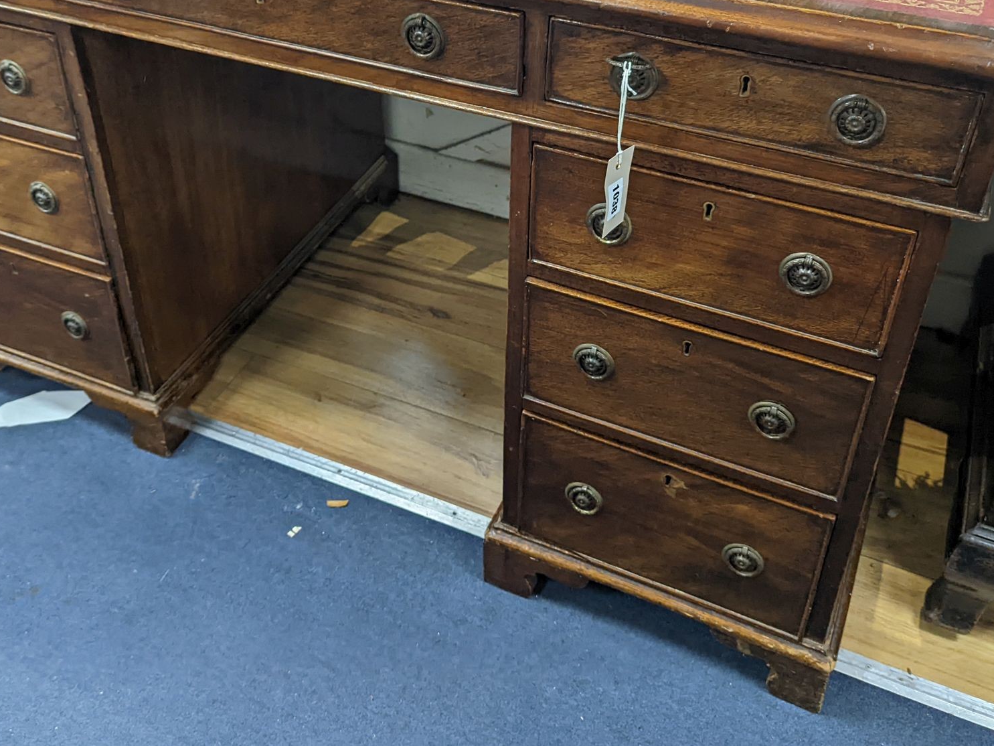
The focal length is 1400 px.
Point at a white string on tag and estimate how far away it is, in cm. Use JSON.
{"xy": [622, 112], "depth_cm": 116.7}
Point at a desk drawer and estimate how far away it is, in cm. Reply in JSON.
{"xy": [291, 9], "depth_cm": 127.0}
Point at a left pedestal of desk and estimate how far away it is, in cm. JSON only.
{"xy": [100, 193], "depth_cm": 155.1}
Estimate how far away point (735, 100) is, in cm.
113.0
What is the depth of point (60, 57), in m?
1.461
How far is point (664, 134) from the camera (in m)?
1.172
